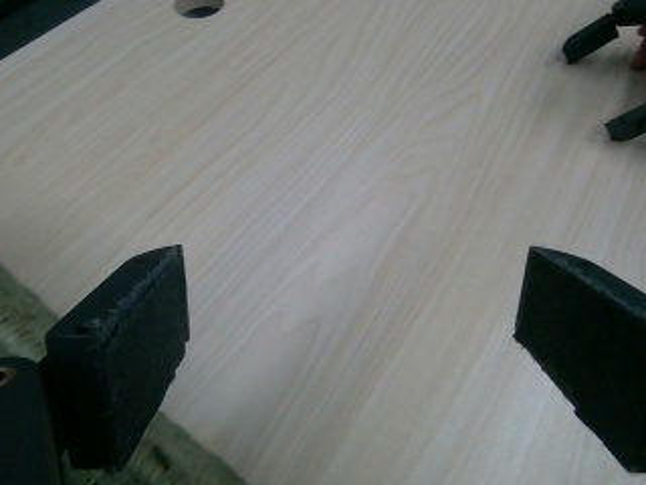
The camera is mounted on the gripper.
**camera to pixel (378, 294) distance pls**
10.6 inches

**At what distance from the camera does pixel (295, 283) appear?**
10.7 inches

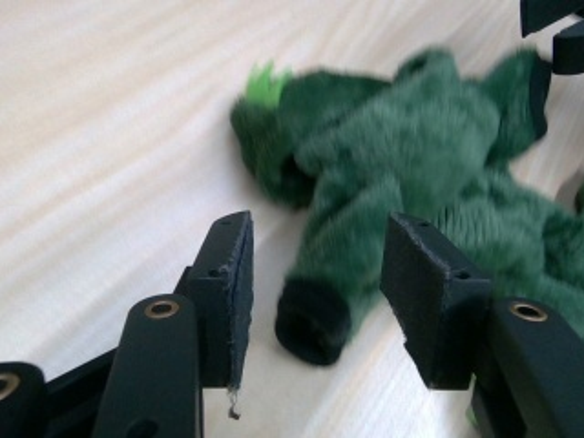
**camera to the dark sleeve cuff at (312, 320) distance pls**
5.5 inches

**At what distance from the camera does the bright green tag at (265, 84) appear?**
9.1 inches

